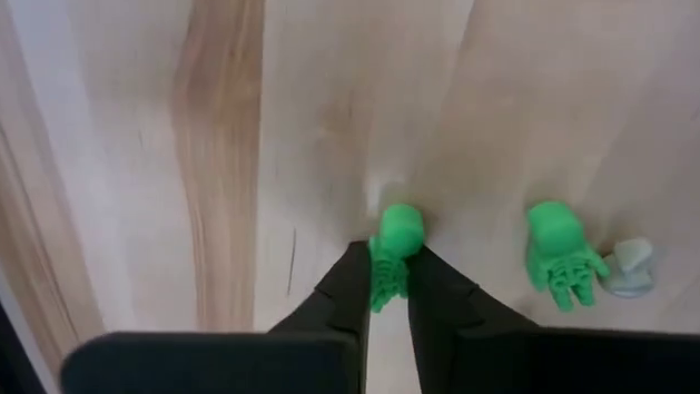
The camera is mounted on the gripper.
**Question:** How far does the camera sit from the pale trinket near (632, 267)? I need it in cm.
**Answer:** Approximately 8.5 cm

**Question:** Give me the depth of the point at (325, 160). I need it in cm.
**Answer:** Approximately 8.2 cm

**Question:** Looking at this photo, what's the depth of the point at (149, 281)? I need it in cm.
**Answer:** Approximately 9.8 cm

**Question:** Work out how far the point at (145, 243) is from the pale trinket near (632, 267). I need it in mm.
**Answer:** Approximately 120 mm

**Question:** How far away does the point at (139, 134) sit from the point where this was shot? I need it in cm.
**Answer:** Approximately 8.1 cm

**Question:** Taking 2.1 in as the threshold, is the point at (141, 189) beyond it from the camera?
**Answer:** Yes

